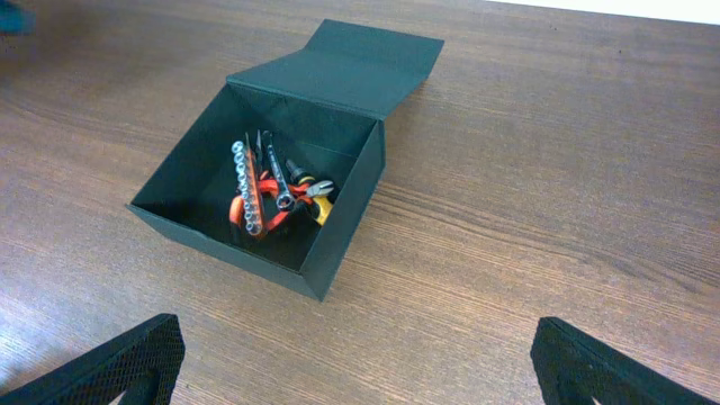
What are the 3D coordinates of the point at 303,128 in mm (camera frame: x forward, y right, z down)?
(444, -65, -88)

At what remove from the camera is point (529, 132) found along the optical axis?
45.1cm

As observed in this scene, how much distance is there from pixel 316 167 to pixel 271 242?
109 mm

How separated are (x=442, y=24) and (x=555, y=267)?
0.407 m

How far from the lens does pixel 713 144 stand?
417 millimetres

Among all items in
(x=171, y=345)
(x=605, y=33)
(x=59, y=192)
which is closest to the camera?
(x=171, y=345)

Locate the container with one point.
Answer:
(225, 243)

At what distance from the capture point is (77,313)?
39.0 centimetres

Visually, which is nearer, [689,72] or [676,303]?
[676,303]

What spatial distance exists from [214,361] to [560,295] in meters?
0.341

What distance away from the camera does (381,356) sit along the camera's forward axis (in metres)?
0.339

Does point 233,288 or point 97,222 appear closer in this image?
point 233,288

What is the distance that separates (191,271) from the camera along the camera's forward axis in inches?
15.75

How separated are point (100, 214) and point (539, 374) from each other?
0.512 metres

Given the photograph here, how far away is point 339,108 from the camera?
390 millimetres

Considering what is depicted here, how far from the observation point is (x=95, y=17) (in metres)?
0.677

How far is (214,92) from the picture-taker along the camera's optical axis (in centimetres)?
54.1

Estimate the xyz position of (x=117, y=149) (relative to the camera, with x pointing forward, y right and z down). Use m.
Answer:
(0.503, -0.332, -0.072)
